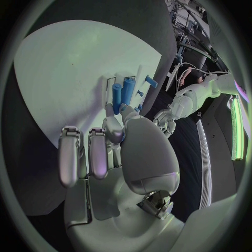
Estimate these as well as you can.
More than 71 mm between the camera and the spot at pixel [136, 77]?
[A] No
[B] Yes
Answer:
[B]
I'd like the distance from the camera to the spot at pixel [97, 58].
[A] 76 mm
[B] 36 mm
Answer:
[A]
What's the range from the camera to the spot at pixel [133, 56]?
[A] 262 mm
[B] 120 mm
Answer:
[B]
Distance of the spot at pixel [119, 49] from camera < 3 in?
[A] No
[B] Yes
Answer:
[A]
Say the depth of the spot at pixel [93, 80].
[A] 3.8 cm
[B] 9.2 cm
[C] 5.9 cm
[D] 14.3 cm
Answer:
[B]
